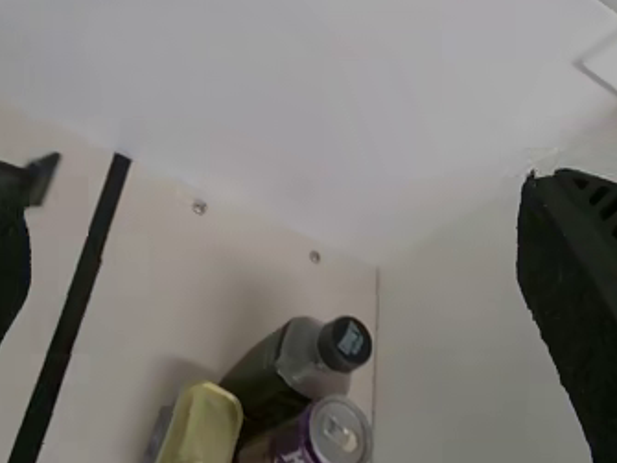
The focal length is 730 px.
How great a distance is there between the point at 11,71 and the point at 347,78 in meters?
0.296

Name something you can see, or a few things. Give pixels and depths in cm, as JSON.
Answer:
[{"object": "bottle", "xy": [269, 371], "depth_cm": 57.8}]

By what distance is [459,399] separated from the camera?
2.157 feet

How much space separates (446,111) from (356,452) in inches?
11.48

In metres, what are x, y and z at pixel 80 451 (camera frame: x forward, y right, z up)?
(0.576, -0.174, -0.165)

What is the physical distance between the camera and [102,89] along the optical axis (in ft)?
2.104

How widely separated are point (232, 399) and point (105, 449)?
10.4cm

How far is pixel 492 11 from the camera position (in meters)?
0.535

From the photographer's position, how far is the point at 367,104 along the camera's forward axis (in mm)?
630

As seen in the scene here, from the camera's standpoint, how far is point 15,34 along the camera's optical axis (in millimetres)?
594

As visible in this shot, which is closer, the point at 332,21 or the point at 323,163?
the point at 332,21

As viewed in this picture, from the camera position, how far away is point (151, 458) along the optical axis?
57.4 cm

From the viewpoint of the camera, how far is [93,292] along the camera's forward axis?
63.7 cm

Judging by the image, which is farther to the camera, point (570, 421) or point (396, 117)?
point (396, 117)

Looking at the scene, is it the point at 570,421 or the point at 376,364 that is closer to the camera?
the point at 570,421

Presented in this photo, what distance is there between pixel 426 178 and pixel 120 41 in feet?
1.028

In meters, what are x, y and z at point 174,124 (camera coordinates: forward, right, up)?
(0.671, -0.125, 0.100)

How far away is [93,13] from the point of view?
56.9cm
